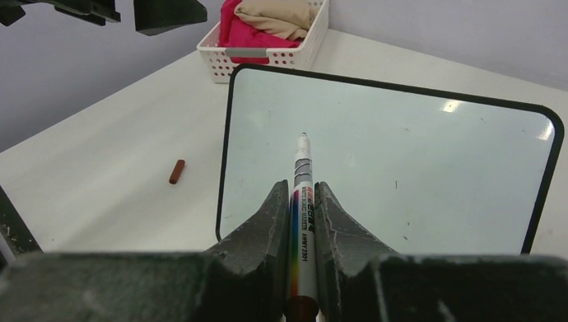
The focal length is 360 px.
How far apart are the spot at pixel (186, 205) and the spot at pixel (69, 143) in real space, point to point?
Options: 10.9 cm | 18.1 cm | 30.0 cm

30.0 cm

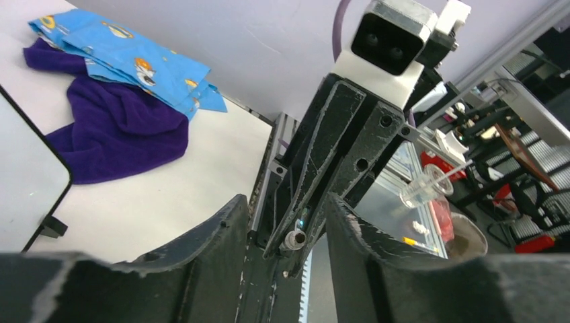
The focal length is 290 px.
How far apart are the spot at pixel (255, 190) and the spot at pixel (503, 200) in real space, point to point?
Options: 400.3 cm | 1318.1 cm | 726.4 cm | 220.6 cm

400.3 cm

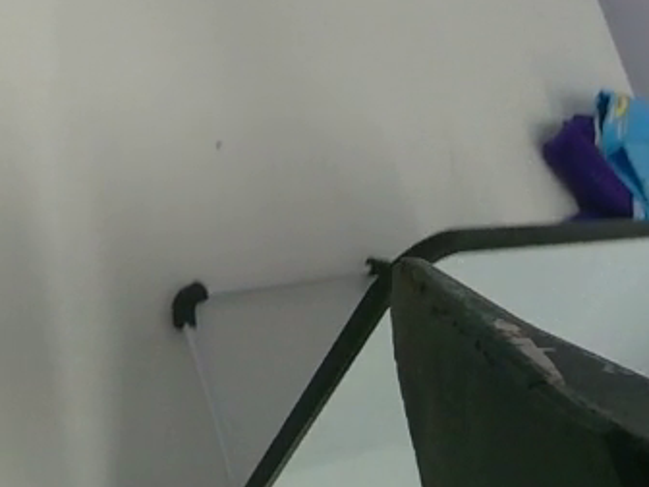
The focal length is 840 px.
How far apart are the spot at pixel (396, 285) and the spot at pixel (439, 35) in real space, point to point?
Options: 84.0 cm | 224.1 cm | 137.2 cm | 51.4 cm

51.4 cm

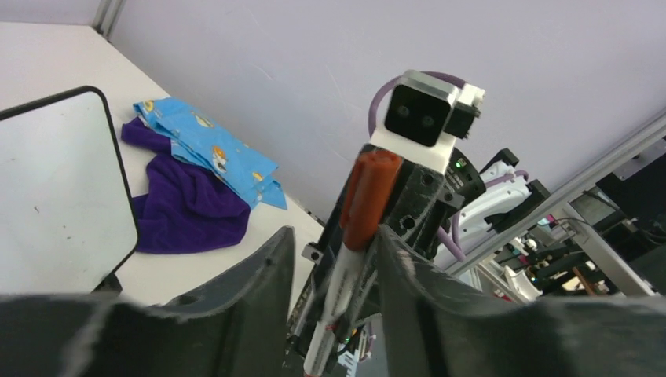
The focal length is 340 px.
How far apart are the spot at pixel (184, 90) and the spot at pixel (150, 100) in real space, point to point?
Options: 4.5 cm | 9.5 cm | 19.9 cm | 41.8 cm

19.9 cm

